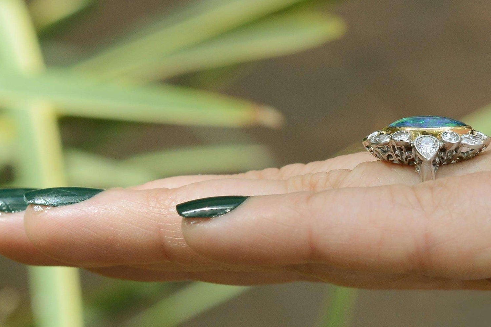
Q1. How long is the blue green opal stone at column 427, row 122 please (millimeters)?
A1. 14

